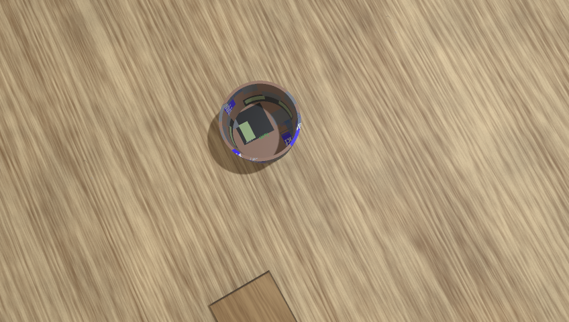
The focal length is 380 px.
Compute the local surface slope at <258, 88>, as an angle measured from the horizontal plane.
87°.
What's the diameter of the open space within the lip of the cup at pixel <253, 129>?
5.9 centimetres.
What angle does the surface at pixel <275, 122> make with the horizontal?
0°.
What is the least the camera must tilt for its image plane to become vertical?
84°.
